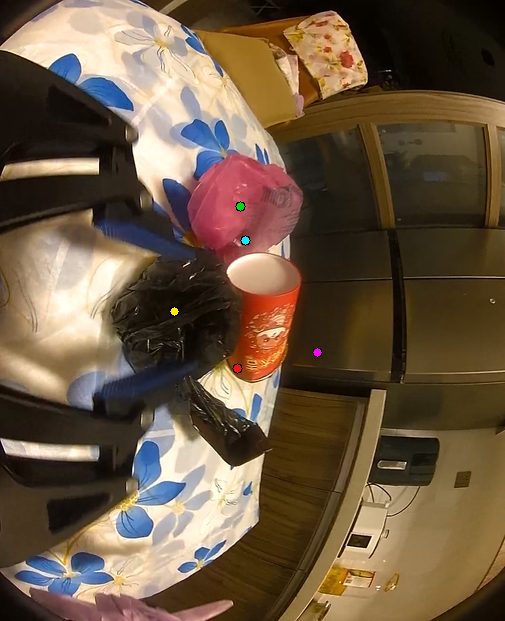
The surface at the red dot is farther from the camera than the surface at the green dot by 0.043 m.
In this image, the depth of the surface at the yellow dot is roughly 0.116 m.
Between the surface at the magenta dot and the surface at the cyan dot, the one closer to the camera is the surface at the cyan dot.
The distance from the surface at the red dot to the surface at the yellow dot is 0.091 m.
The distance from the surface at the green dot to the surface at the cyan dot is 0.032 m.
